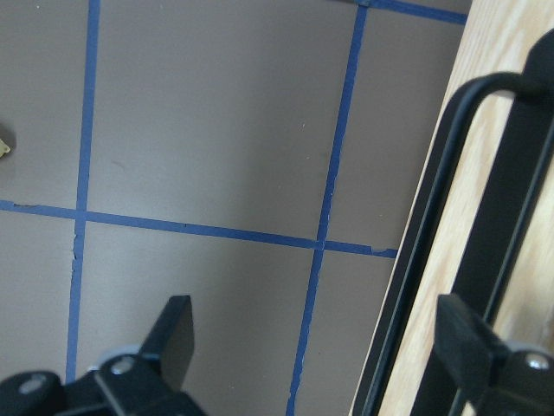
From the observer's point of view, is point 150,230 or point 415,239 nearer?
point 415,239

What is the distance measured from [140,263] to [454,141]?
35.2cm

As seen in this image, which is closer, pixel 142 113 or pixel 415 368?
pixel 415 368

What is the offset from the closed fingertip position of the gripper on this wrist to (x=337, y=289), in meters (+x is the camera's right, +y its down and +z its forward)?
(0.045, 0.049, 0.270)

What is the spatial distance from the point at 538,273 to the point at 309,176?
27.0 cm

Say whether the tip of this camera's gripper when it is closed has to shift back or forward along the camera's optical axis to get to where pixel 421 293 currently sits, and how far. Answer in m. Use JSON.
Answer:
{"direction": "forward", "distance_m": 0.073}

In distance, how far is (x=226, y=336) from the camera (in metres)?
0.432

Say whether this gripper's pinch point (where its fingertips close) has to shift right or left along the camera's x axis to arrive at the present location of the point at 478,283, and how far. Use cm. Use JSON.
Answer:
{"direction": "right", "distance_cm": 6.4}

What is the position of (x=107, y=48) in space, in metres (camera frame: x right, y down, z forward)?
(-0.162, -0.145, 0.372)

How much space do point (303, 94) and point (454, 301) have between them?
29.2 cm

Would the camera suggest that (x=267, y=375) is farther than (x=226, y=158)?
Yes

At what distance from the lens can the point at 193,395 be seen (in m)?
0.443

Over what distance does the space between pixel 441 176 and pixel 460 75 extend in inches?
5.76

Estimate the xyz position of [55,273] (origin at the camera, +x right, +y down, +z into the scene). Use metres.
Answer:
(-0.231, 0.067, 0.408)

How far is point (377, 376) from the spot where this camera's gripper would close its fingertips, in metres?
0.038

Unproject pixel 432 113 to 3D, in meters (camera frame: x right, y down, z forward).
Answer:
(0.146, -0.092, 0.399)

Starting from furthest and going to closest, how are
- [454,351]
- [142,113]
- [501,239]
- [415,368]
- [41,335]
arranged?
[41,335] → [142,113] → [415,368] → [501,239] → [454,351]

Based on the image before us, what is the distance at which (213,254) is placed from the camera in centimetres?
41.4

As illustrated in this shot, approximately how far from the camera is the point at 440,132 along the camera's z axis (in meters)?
0.143

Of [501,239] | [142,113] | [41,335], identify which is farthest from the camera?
[41,335]

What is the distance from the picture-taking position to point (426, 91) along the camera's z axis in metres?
0.395

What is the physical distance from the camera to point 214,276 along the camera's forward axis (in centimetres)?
41.9

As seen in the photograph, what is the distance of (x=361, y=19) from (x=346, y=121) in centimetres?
9.5

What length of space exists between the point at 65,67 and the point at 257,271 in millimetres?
267

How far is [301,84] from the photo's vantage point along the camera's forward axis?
0.387 metres

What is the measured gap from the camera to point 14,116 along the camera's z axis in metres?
0.378

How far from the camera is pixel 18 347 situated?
16.57 inches
